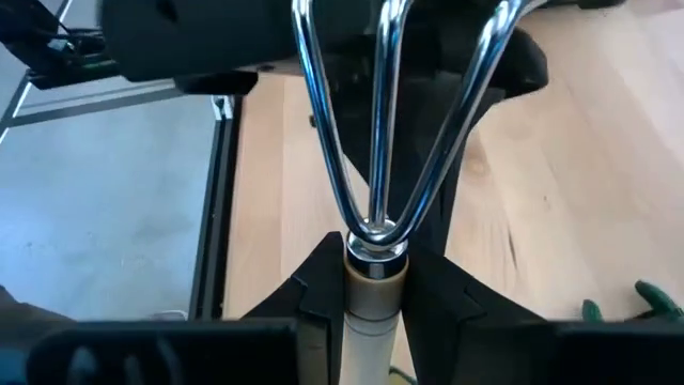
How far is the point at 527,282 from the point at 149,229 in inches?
54.67

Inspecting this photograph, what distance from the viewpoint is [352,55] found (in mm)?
123

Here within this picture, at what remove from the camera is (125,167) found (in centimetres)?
149.8

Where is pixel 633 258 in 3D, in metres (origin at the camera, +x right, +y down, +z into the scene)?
(0.211, 0.049, 0.248)

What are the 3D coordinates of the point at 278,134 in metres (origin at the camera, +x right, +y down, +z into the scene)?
(-0.065, -0.058, 0.361)

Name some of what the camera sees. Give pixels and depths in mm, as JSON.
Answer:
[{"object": "metal garden fork", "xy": [381, 118], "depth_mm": 71}]

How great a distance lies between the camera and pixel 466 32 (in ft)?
0.460

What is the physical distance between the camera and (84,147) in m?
1.599

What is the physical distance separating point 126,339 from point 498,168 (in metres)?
0.311

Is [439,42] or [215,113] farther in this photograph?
[215,113]

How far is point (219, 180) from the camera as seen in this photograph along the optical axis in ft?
1.121

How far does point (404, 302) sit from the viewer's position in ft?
0.303

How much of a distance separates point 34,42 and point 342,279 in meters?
0.541

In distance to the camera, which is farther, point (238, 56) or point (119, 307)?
point (119, 307)

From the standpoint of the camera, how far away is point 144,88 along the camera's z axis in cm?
172.9

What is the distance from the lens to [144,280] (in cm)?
123.1

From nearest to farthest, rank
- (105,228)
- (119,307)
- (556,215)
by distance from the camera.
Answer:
(556,215), (119,307), (105,228)

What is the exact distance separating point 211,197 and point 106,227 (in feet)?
4.319
